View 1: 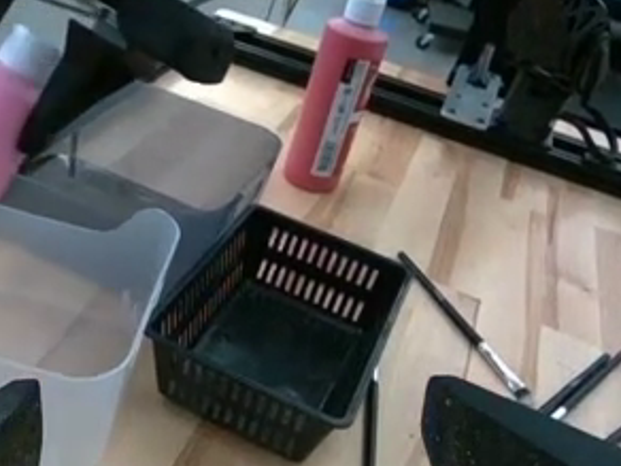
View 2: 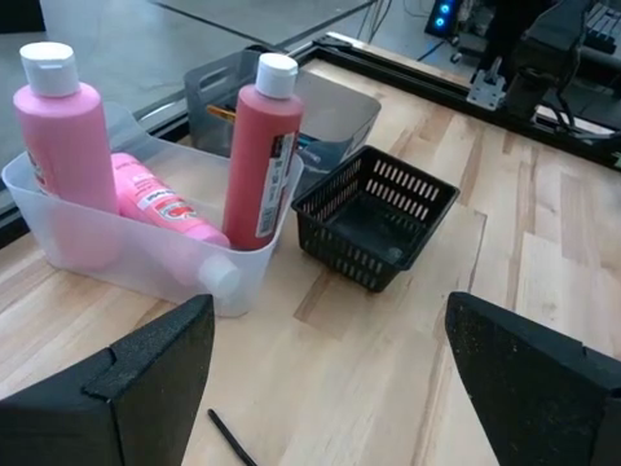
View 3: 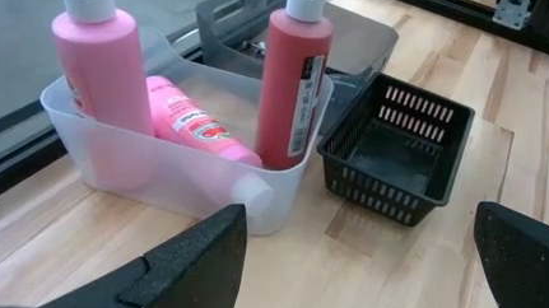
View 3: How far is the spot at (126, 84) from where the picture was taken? Depth: 288 millimetres.
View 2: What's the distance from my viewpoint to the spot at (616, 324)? It's about 405 millimetres away.
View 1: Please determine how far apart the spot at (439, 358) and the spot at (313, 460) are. The distance is about 140 millimetres.
